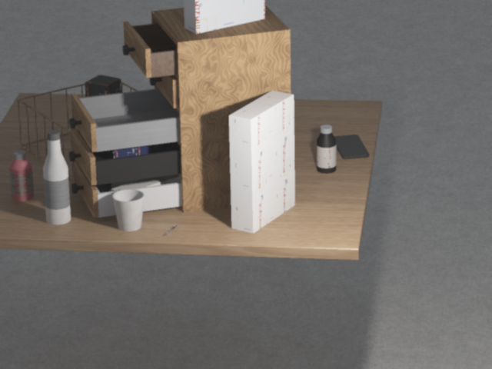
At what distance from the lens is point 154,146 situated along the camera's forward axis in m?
5.076

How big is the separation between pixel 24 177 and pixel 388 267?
1.545 m

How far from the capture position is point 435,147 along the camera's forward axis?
280.64 inches

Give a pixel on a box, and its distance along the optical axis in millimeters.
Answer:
[262, 161], 4855 millimeters

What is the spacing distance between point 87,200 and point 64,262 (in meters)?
1.318

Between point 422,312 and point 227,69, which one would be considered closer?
point 227,69

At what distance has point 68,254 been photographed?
636.2 centimetres

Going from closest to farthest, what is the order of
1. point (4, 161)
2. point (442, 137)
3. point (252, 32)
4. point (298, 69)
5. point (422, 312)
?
point (252, 32) → point (4, 161) → point (422, 312) → point (442, 137) → point (298, 69)

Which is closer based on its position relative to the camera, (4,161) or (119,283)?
(4,161)

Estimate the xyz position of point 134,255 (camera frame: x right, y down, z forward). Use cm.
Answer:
(-35.0, 22.2, 634.7)

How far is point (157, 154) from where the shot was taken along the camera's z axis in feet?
16.239

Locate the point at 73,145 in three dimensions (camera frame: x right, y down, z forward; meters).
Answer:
(-0.433, -0.097, 5.092)

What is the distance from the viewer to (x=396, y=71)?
25.799 feet

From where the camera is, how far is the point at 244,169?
483.2 cm

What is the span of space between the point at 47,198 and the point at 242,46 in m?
0.602

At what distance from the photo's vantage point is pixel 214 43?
486.5 centimetres

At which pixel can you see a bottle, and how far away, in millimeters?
[56,182], 4914 millimeters

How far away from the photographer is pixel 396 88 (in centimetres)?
769.7

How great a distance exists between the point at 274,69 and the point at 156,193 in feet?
1.377
